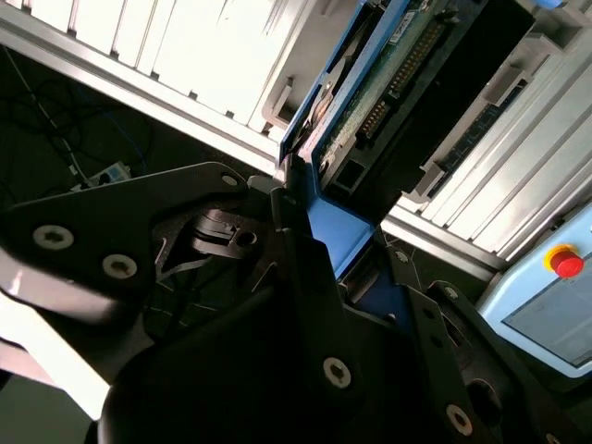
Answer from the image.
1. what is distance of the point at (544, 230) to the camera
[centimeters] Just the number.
43.4
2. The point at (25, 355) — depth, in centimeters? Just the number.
7.7
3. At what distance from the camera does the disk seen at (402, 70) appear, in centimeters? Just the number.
11.5
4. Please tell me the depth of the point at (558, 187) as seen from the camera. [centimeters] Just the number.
41.1
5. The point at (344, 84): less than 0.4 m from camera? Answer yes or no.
Yes
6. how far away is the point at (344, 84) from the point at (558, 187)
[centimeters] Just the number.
37.2
